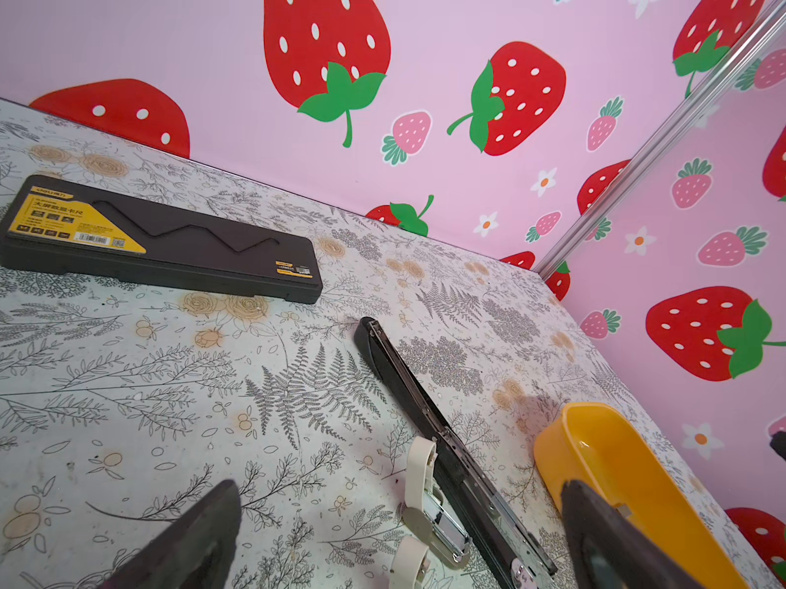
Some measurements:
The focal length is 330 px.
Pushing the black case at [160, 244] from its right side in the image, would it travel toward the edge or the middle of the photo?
the edge

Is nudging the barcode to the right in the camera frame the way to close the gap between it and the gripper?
yes

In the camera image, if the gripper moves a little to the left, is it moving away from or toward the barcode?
toward

